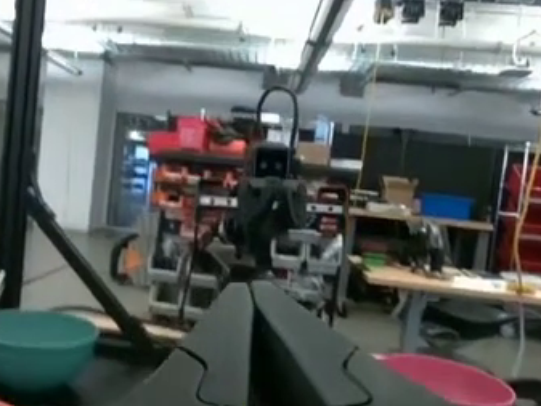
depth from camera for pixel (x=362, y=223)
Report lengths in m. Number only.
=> 3.469
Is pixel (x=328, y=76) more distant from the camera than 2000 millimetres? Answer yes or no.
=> yes
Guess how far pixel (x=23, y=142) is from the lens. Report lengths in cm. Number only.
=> 69.5
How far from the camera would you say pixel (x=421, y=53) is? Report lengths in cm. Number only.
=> 426.4
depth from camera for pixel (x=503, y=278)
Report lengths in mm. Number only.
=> 2335
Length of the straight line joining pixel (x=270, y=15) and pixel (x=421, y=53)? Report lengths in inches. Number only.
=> 47.7
